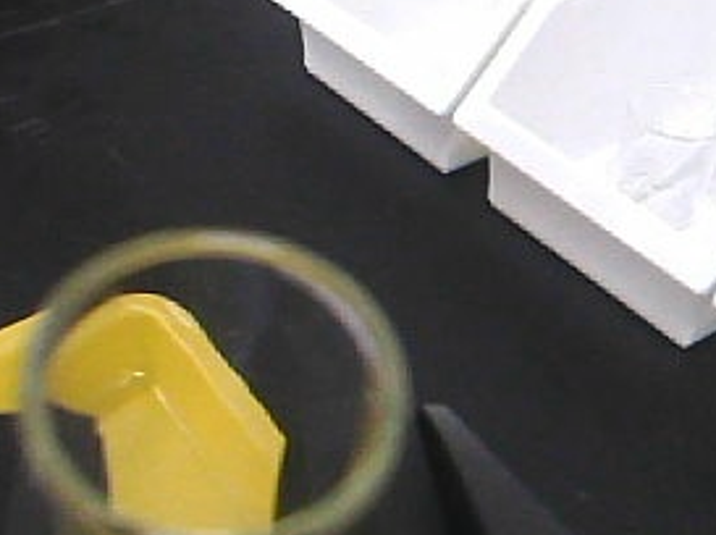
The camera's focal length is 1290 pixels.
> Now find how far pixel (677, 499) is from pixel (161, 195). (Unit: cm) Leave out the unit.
29.0
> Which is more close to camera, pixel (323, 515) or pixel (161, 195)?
pixel (323, 515)
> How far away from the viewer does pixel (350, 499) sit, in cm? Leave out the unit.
8.9
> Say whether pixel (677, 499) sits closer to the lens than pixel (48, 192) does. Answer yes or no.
Yes.
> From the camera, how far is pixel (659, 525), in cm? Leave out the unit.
54.6
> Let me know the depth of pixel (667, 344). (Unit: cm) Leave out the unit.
62.6
